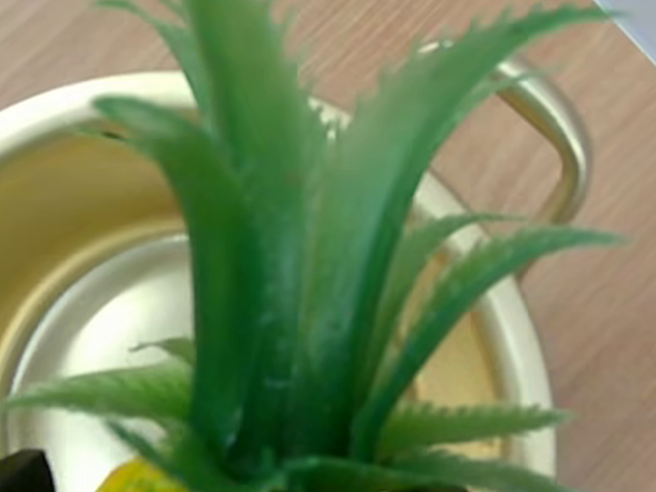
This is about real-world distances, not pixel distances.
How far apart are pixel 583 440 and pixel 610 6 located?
15.4cm

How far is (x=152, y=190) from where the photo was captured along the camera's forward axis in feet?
0.659

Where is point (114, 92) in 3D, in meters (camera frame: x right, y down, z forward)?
(-0.049, -0.035, 0.159)

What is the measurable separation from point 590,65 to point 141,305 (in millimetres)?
178

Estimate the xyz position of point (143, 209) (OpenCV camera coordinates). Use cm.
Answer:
(-5.5, -1.1, 20.8)

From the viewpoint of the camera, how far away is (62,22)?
0.775 ft

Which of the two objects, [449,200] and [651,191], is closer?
[449,200]

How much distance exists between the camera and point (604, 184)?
0.248 meters

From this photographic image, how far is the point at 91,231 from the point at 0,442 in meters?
0.069

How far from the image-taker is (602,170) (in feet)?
0.817

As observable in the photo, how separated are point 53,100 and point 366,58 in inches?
4.76

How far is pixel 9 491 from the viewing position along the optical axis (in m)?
0.102

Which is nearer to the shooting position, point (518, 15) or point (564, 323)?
point (564, 323)

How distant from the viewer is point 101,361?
0.214m

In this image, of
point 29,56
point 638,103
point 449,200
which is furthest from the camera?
point 638,103

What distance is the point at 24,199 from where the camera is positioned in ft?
0.560

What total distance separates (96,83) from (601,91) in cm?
17.8

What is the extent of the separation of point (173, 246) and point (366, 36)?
0.325 feet

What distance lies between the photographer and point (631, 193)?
248 mm

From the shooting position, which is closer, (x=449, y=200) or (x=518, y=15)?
(x=449, y=200)

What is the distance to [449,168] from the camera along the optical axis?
0.793 ft

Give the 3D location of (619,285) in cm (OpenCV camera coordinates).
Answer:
(9.9, 1.4, 24.1)

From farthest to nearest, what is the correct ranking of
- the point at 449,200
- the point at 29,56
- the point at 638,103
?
the point at 638,103
the point at 29,56
the point at 449,200
